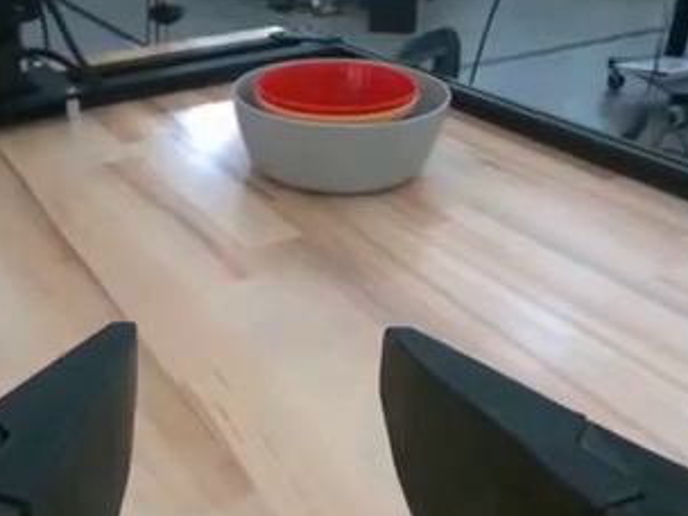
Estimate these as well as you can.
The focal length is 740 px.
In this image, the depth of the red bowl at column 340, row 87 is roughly 23.5 in.
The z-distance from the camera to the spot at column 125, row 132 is 24.3 in.
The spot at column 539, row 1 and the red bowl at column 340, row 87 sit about 191.1 in from each other.
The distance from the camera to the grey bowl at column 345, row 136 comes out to 19.5 in.
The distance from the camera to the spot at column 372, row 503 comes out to 11.8 in.
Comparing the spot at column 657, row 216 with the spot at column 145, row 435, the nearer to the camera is the spot at column 145, row 435.
